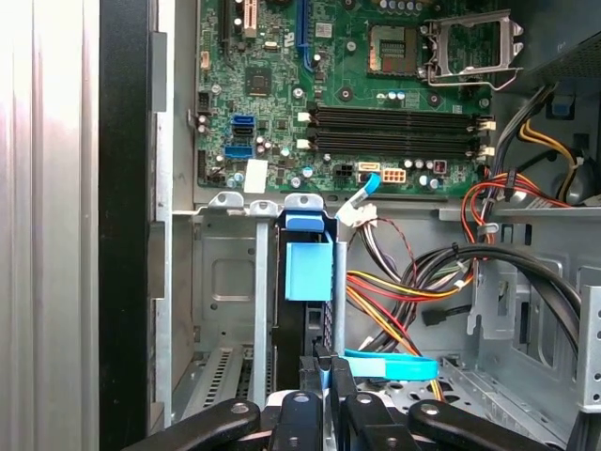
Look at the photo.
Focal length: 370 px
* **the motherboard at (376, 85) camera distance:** 30.7cm
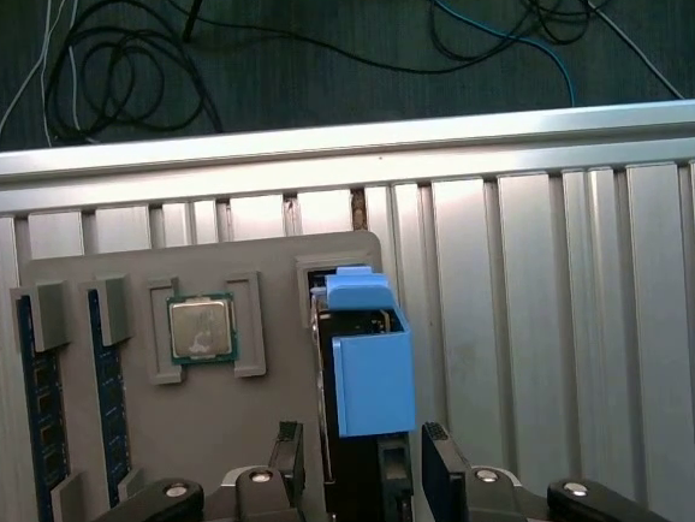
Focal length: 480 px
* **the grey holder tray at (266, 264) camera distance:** 27.1cm
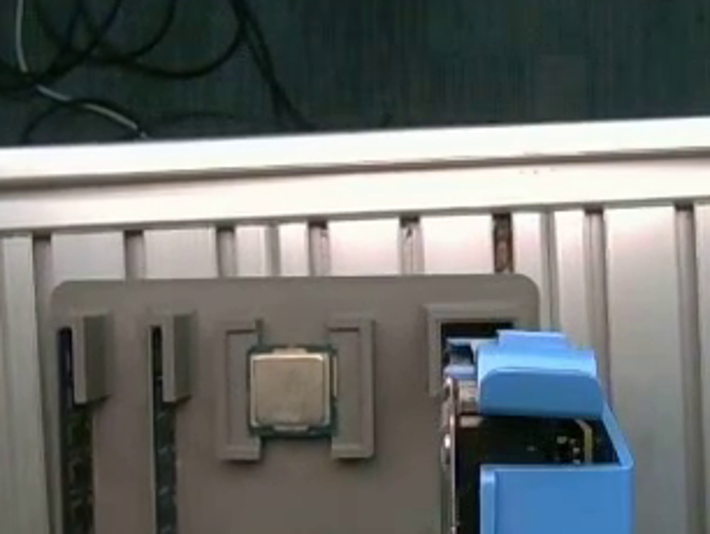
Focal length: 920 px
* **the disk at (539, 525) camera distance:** 11.0cm
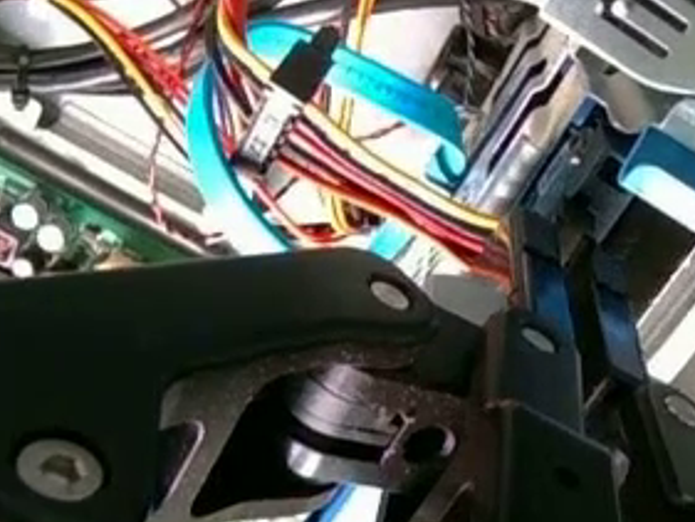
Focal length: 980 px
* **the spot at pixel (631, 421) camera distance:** 12.1cm
